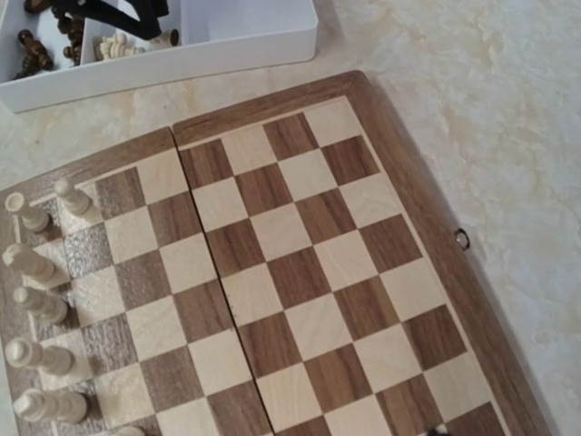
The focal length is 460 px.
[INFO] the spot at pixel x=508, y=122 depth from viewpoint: 33.8 cm.
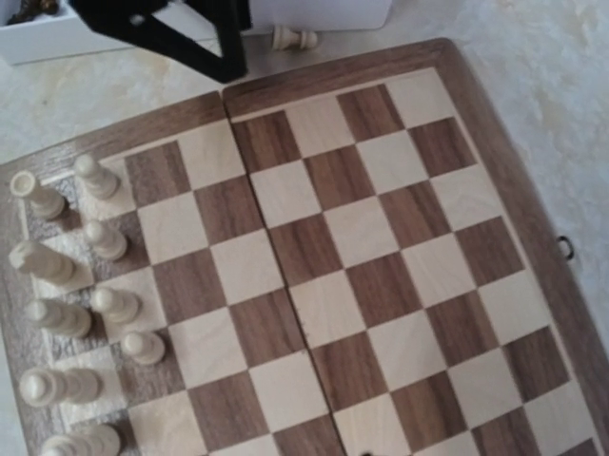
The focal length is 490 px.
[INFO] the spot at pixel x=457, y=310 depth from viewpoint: 22.7 cm.
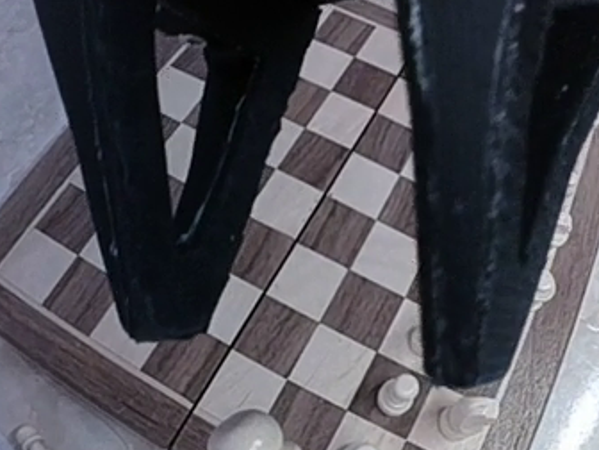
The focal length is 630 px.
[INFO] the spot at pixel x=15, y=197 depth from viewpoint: 31.0 cm.
